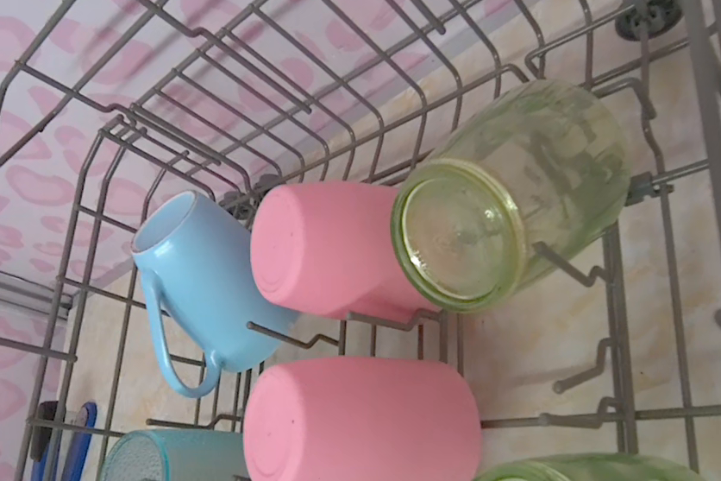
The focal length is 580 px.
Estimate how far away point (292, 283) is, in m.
0.30
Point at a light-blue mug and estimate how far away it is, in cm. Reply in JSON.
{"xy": [191, 246], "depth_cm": 36.8}
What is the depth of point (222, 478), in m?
0.35
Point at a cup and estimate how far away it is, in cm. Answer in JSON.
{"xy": [364, 429], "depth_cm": 26.0}
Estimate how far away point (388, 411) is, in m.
0.27
